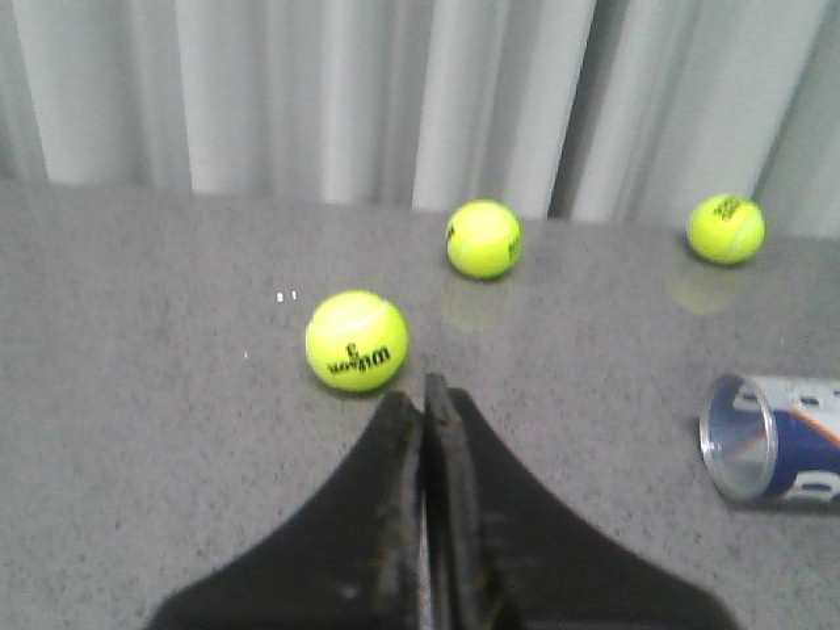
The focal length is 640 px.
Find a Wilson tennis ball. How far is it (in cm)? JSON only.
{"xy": [727, 223], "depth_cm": 60.1}
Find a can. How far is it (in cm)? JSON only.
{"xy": [768, 427], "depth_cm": 35.7}
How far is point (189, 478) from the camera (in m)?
0.378
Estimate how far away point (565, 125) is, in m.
0.643
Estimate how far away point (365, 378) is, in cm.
42.0
